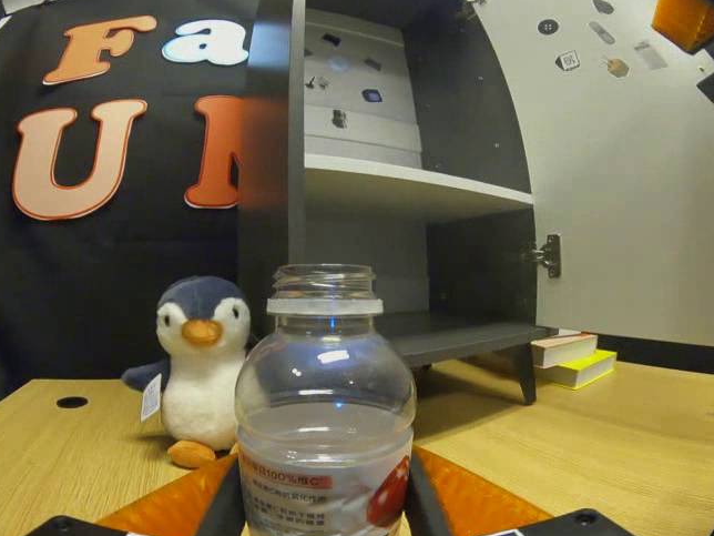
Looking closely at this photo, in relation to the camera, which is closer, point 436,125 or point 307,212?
point 307,212

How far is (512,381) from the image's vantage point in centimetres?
55.4

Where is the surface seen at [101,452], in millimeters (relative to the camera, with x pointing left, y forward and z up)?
(293, 276, -239)

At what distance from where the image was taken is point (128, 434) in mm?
332

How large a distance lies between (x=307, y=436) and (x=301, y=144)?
0.256m

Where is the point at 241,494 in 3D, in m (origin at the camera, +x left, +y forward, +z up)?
(0.041, 0.102, -0.096)

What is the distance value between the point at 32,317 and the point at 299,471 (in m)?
0.733

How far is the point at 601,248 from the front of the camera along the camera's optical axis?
1.129ft

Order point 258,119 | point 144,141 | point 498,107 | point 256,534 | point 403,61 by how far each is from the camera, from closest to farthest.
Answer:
point 256,534 → point 258,119 → point 498,107 → point 144,141 → point 403,61

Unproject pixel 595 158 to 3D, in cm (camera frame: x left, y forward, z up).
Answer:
(-29.2, 33.9, 15.6)

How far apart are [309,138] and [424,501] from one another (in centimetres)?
60.4

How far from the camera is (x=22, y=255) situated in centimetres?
46.5

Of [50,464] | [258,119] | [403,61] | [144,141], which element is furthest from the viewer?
[403,61]

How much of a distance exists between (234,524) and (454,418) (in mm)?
405

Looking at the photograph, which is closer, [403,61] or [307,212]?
[307,212]

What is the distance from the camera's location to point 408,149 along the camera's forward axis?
661 mm

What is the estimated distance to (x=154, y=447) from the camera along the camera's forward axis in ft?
1.027

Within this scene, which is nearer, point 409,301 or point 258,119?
point 258,119

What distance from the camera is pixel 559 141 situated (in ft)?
1.262

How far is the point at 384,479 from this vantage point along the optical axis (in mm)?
90

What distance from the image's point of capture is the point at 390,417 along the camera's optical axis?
9.9 cm

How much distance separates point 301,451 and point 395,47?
2.987 ft

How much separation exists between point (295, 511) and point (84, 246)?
67.6 centimetres
